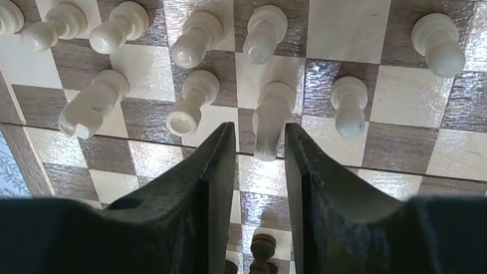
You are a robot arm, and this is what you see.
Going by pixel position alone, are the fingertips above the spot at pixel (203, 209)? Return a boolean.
true
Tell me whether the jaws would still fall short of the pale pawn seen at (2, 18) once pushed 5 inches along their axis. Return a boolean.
false
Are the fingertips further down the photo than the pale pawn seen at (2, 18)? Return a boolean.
true
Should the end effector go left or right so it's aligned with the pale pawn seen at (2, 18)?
left
